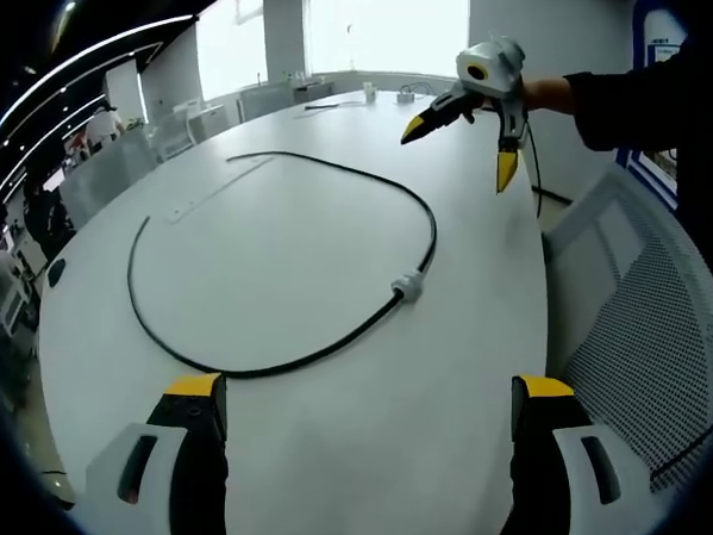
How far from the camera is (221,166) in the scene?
1.860 feet

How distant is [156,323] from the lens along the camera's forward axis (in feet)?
0.74

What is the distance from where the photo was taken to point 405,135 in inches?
12.58

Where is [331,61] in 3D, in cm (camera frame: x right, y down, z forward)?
(-31.0, -227.9, 209.4)

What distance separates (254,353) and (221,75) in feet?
14.66

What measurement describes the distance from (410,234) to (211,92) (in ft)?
15.47

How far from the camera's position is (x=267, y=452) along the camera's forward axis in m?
0.14

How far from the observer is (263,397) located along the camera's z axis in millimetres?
175

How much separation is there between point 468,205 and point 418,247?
140 millimetres

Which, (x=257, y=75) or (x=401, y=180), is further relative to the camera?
(x=257, y=75)

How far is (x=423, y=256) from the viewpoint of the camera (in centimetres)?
28.0

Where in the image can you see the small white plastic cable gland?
[408, 290]

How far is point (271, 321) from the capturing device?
22.9 centimetres

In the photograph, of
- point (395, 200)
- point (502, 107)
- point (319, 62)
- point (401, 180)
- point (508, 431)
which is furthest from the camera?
point (319, 62)

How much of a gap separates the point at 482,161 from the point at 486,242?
1.069ft

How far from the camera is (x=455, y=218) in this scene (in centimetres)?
33.2

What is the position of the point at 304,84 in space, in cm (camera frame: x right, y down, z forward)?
(-61.8, -206.4, 225.3)

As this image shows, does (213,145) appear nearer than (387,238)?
No
